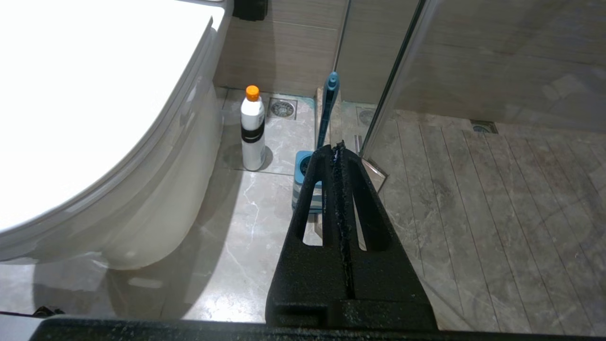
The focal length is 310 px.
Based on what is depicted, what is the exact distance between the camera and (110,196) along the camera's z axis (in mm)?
402

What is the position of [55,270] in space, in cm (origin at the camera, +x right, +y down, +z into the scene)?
(-56.6, 22.9, 69.2)

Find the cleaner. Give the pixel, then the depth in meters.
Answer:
(252, 128), 0.779 meters

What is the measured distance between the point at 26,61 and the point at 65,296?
0.501 meters

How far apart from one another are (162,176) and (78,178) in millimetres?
149

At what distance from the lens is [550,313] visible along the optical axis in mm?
721

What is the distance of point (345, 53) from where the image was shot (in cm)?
94.0

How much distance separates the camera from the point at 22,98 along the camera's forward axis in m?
0.410

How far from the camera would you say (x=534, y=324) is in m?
0.703

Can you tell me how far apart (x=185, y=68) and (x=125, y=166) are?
0.194 meters

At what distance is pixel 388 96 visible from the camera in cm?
45.3

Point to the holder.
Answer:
(300,172)

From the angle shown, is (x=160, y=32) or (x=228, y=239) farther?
(x=228, y=239)

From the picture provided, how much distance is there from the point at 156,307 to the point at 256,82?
749mm

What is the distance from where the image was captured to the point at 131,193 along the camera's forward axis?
0.436 metres

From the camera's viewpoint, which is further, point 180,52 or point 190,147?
point 190,147

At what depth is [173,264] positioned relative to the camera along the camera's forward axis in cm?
73.2

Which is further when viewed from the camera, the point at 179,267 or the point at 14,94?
the point at 179,267

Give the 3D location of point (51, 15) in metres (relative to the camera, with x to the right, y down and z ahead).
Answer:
(-0.446, -0.275, 0.539)
